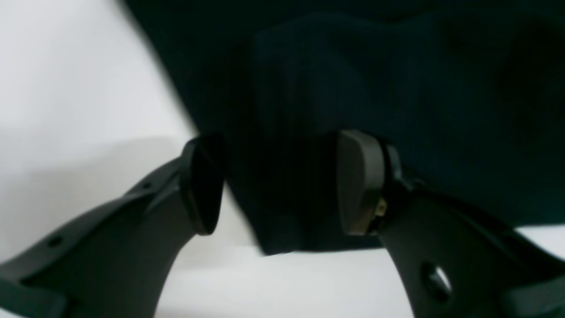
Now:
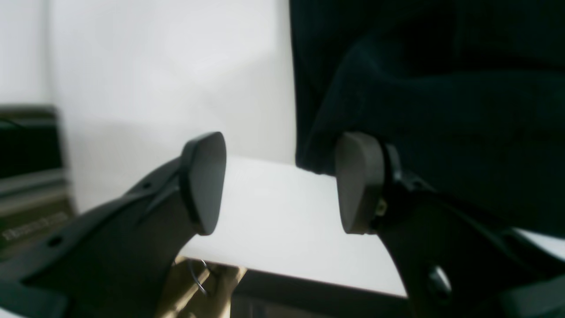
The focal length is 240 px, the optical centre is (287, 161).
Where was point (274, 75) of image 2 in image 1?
[143, 123]
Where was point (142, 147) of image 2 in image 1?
[19, 228]
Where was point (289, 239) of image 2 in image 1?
[210, 306]
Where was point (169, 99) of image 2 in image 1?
[31, 168]
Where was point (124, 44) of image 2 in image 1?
out of view
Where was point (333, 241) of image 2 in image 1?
[257, 301]
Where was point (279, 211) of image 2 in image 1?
[190, 278]
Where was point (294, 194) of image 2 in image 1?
[202, 256]
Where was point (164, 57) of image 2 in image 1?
[11, 118]
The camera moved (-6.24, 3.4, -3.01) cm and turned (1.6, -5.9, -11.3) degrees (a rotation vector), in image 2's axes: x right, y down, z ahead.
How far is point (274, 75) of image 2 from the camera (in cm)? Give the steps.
Match in image 1: (143, 123)
Lens distortion: small
Corrected for the turn = (143, 123) rotated by (-1.6, 5.9, 11.3) degrees = (184, 108)
Parallax in x = 184 - 274 = -90 px
Pixels from centre = 184 - 287 = -103 px
Depth = (focal length · move right - pixels from centre · move ahead) / parallax = (240 · (-6.24) - (-103) · (-3.01)) / (-90) = (-1497.6 - 310.03) / (-90) = -1807.63 / (-90) = 20.1 cm
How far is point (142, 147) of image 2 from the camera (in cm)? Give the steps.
Match in image 1: (19, 228)
Lens distortion: too large to triangulate
Estimated depth ≈ 25.1 cm
